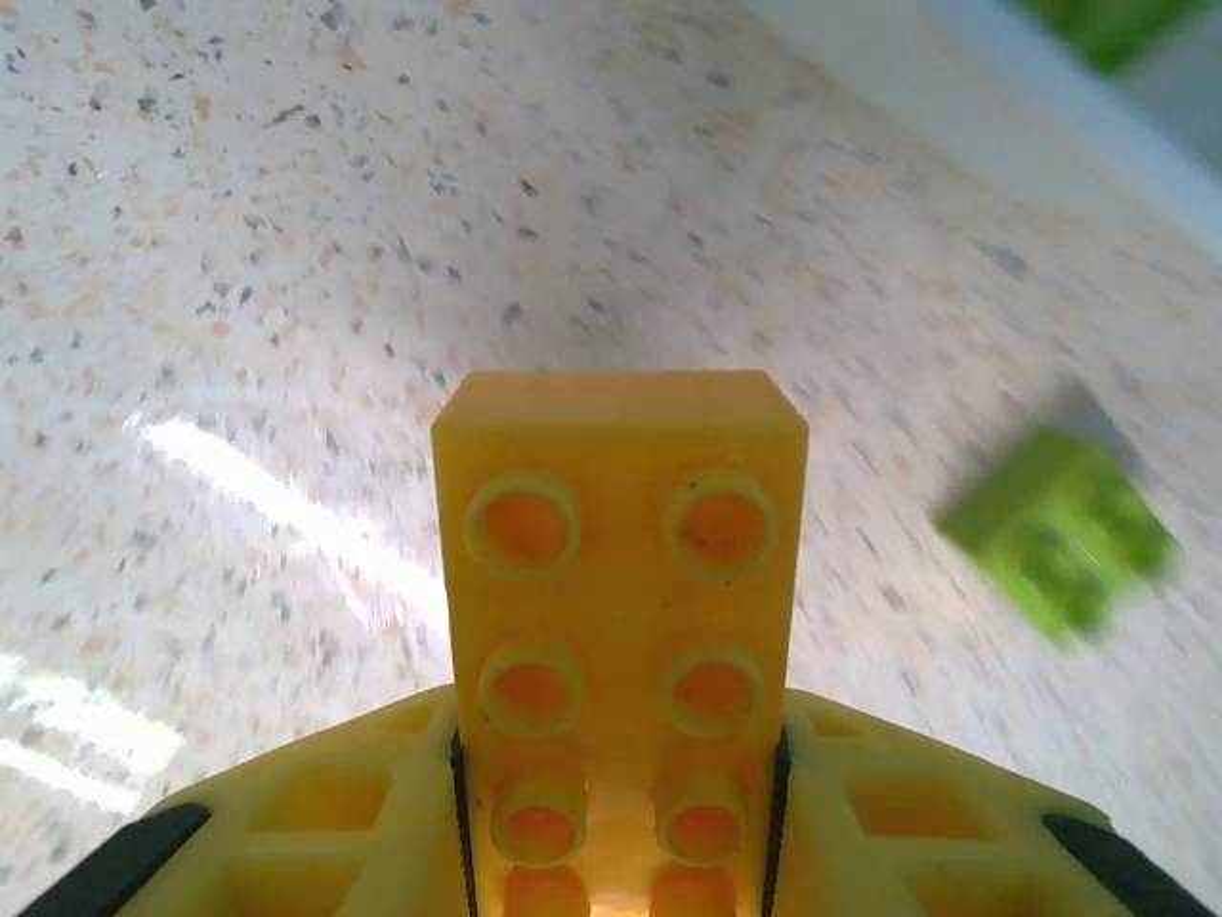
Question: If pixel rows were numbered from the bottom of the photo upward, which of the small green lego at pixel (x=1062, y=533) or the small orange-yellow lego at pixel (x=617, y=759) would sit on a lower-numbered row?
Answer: The small orange-yellow lego.

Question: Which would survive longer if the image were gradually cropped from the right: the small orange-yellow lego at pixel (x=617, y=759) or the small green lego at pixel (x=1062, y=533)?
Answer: The small orange-yellow lego.

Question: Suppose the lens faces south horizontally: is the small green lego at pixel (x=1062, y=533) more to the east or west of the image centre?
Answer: West.

